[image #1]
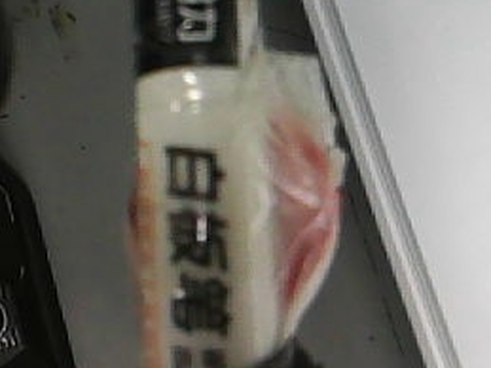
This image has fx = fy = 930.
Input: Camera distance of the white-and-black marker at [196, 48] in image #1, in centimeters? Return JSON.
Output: {"result_cm": 10.9}
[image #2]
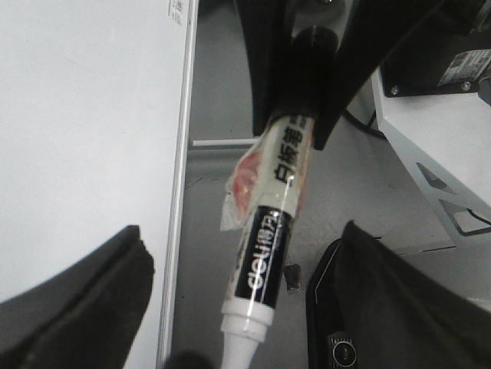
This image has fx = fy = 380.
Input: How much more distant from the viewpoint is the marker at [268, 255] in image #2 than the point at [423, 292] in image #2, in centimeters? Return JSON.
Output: {"result_cm": 3.1}
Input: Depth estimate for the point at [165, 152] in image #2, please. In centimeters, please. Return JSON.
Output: {"result_cm": 46.3}
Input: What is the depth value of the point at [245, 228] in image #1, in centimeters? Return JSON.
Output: {"result_cm": 10.8}
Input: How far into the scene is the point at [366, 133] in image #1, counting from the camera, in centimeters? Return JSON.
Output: {"result_cm": 43.9}
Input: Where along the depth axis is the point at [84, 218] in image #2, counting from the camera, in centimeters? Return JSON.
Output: {"result_cm": 35.5}
